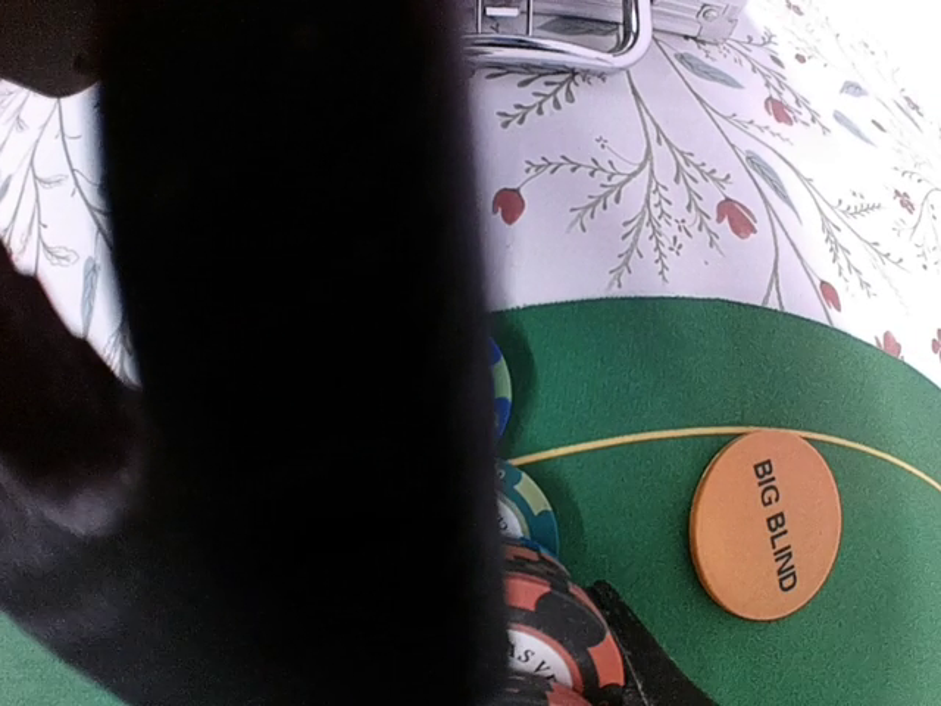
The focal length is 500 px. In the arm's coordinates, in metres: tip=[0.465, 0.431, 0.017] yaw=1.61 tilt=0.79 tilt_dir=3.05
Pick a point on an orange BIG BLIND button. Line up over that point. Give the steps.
Orange BIG BLIND button: pixel (766, 521)
Spot straight below the gripper: (476, 602)
Offset right in the picture ≈ 0.071 m
Offset up in the picture ≈ 0.011 m
Picture right, in the arm's axes = (cos(yaw), sin(yaw)) = (cos(1.61), sin(1.61)) = (-0.039, 0.999)
Picture up, in the arm's axes = (-sin(yaw), cos(yaw)) = (-0.999, -0.039)
Move = offset right × picture right + offset up × picture up = 0.071 × (-0.039, 0.999) + 0.011 × (-0.999, -0.039) = (-0.014, 0.070) m
New position = tip + move = (0.465, 0.431) + (-0.014, 0.070) = (0.451, 0.501) m
Length of the move = √((-0.014)² + 0.070²) = 0.071 m
Lined up already (within 0.02 m)? 0.071 ≥ 0.02, so no
